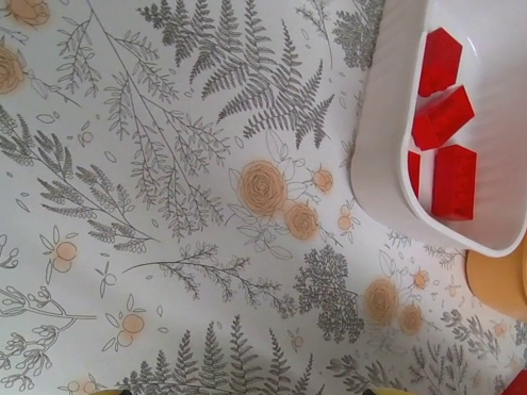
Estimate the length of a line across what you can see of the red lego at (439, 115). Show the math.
Actual size ≈ 3.6 cm
Endpoints: (432, 100), (450, 136)
Size in pixels = √((450 - 432)² + (136 - 100)²) = 40 px
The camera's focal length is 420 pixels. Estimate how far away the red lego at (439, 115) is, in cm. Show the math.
Distance from the camera = focal length · actual size / size in pixels = 420 · 3.6 / 40 = 37.8 cm
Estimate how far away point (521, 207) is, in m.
0.35
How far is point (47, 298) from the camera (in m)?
0.23
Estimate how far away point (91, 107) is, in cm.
24.3
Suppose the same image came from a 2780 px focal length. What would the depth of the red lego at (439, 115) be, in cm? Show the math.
Distance from the camera = focal length · actual size / size in pixels = 2780 · 3.6 / 40 = 250.2 cm
